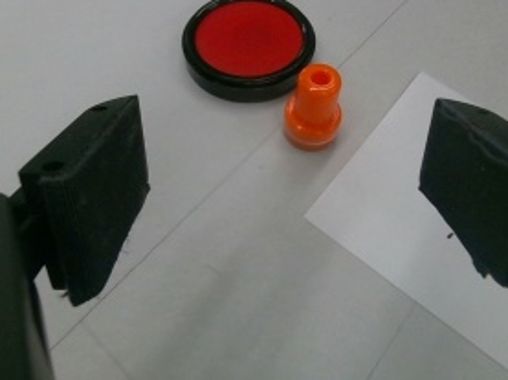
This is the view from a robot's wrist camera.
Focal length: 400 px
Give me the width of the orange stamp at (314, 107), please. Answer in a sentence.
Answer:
The orange stamp at (314, 107) is roughly 24 millimetres across.
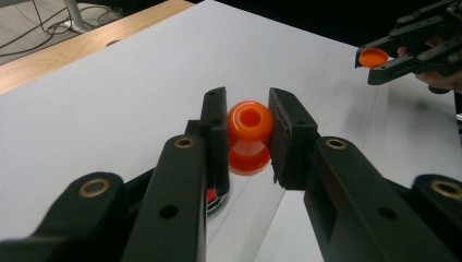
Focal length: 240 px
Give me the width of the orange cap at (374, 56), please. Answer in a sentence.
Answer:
The orange cap at (374, 56) is roughly 29 millimetres across.
